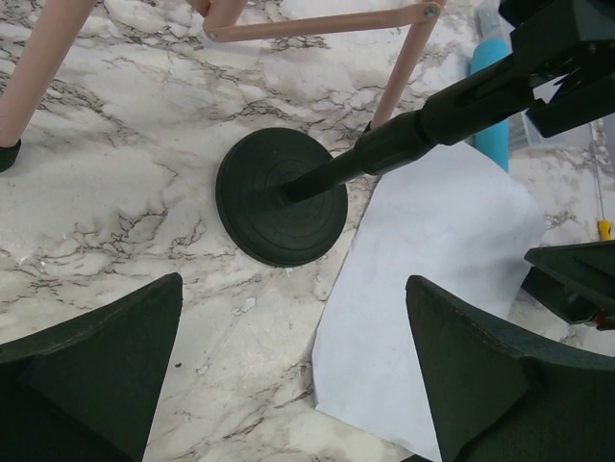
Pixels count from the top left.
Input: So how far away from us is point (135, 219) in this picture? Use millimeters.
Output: 246 millimeters
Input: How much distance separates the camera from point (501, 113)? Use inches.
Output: 5.6 inches
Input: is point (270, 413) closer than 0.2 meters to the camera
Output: No
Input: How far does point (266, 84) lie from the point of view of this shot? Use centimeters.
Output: 31.0 centimeters
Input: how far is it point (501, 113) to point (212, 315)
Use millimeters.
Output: 211 millimeters
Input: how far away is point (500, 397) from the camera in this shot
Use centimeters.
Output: 7.7 centimeters
